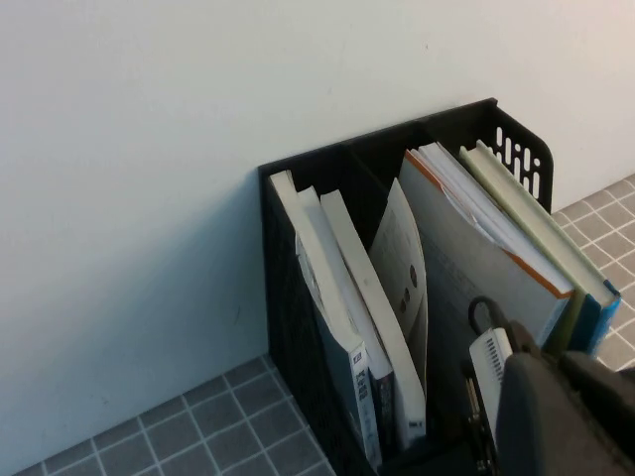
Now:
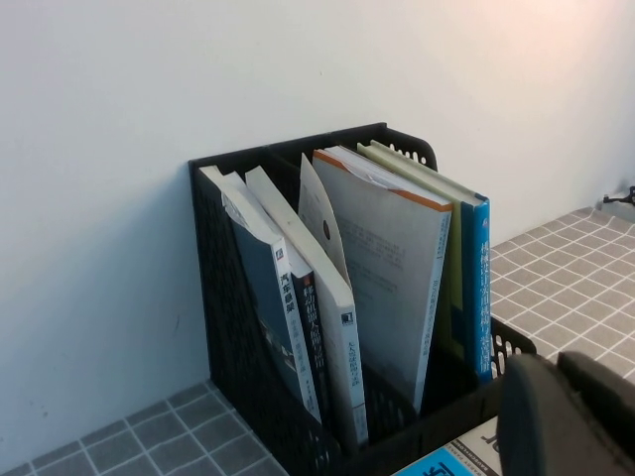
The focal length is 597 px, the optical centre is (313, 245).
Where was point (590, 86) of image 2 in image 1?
out of view
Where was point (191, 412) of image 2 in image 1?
[249, 394]
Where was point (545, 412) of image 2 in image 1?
on the gripper
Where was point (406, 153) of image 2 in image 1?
[516, 145]
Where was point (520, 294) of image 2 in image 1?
hidden
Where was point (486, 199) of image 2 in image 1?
[616, 288]
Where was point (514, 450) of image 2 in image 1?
on the gripper
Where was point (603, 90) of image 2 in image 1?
out of view
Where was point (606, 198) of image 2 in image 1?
out of view
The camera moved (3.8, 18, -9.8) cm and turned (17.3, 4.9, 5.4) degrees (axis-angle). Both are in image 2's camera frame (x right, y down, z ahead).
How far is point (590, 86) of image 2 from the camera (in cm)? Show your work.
Match in image 1: out of view, so can't triangulate
Estimated depth ≈ 97.8 cm
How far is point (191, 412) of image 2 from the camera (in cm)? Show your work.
Match in image 1: (249, 394)
Lens distortion: small
With the camera's turn undone = (249, 394) rotated by (-17.3, -4.9, -5.4) degrees = (210, 621)
Disparity in y = 621 − 412 = 209 px
Pixels from centre = 621 − 245 = 376 px
Depth = (focal length × move down − pixels from centre × move ahead) ÷ disparity = (597 × 18 − 376 × (-9.8)) ÷ 209 = (10746 − (-3684.8)) ÷ 209 = 14430.8 ÷ 209 = 69.0 cm
